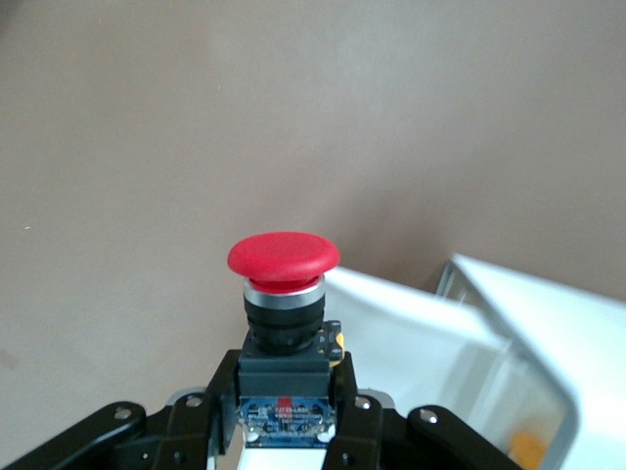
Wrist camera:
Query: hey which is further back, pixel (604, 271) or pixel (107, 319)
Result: pixel (107, 319)
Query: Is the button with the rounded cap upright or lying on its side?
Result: It is upright.
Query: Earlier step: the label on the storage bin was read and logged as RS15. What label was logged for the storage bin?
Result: The storage bin's label was logged as RS15.
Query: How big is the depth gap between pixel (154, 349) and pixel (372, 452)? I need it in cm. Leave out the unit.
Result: 44.3
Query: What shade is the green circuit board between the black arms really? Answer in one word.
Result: Blue
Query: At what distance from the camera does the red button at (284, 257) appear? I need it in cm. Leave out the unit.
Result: 12.9
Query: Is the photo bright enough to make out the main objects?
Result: Yes, there is enough light to see the main objects clearly.
